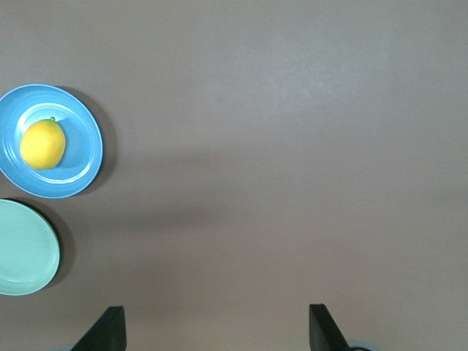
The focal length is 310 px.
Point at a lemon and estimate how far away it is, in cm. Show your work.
Location: (43, 145)
Opposite edges: (43, 120), (43, 169)
Size in the image = 169 - 120 = 49 px
Real size ≈ 8.1 cm
Distance from the camera = focal length · real size / size in the image = 310 · 8.1 / 49 = 51.2 cm
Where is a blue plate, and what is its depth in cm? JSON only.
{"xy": [79, 167], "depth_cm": 56.4}
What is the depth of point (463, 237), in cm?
59.6
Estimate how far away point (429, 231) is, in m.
0.594
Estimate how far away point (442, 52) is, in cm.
52.3
